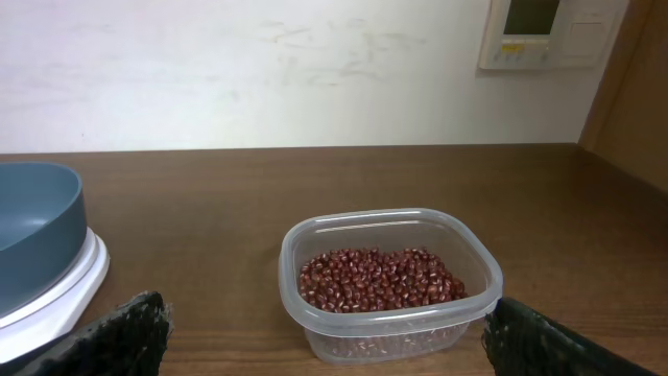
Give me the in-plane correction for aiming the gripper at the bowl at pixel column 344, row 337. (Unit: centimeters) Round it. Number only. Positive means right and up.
(1, -11)

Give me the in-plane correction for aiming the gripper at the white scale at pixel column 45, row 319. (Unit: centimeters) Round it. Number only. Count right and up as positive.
(-23, -13)

